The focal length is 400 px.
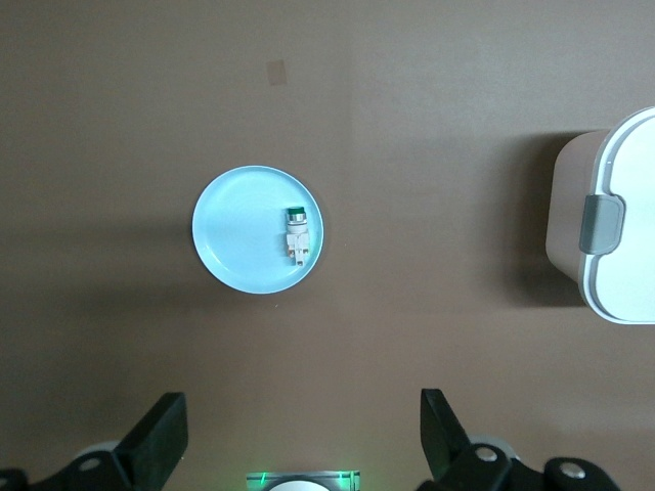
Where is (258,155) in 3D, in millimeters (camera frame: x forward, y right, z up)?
(550, -101, 130)

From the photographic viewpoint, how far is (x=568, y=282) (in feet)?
1.95

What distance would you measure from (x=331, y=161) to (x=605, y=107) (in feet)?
1.24

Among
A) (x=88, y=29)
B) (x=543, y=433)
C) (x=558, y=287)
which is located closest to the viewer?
(x=88, y=29)

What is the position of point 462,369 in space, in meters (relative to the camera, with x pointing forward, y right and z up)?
(0.630, 0.209, -0.192)

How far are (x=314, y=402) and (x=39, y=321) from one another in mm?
449

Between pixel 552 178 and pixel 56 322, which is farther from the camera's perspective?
pixel 56 322

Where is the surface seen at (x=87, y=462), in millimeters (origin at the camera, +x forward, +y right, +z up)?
(103, -64, -56)

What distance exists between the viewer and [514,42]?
1.685 ft

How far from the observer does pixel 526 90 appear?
1.732 feet

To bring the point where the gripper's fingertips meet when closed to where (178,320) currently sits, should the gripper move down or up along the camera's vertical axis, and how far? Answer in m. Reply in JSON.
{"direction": "down", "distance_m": 0.047}

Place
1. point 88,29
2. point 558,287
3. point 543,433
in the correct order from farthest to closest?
point 543,433, point 558,287, point 88,29

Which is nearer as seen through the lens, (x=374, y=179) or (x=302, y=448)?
(x=374, y=179)

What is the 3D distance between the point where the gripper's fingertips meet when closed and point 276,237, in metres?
0.42

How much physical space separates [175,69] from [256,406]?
1.703 ft

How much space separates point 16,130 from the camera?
21.30 inches

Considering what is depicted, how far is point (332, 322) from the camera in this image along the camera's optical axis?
0.61 meters

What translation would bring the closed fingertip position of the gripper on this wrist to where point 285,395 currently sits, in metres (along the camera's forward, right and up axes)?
(0.477, -0.064, -0.174)

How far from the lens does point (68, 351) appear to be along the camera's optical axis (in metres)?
0.62

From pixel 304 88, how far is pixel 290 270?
0.832 ft

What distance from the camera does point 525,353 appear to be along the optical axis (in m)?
0.62

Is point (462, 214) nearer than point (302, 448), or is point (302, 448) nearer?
point (462, 214)

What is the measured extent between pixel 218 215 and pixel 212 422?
1.150ft

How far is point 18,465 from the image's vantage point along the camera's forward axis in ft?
2.22

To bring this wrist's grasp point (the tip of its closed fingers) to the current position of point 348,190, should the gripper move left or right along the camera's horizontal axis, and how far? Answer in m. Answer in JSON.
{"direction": "right", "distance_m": 0.035}

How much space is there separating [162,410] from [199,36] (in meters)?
0.52

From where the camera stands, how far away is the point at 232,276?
0.58 m
